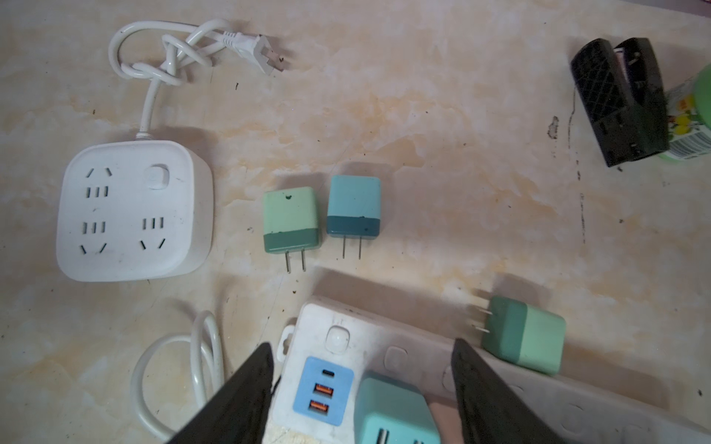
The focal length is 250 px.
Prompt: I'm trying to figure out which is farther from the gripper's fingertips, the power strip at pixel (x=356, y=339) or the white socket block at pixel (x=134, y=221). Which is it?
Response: the white socket block

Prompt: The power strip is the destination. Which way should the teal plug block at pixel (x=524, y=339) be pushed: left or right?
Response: left

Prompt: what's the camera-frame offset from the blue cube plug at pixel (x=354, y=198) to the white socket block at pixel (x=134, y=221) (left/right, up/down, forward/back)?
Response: left by 16.1 centimeters, down by 1.6 centimeters, back by 1.0 centimeters

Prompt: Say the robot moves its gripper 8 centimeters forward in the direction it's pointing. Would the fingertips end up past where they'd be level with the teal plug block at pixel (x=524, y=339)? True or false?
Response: true

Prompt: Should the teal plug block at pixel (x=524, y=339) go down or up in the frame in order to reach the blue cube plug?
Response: up

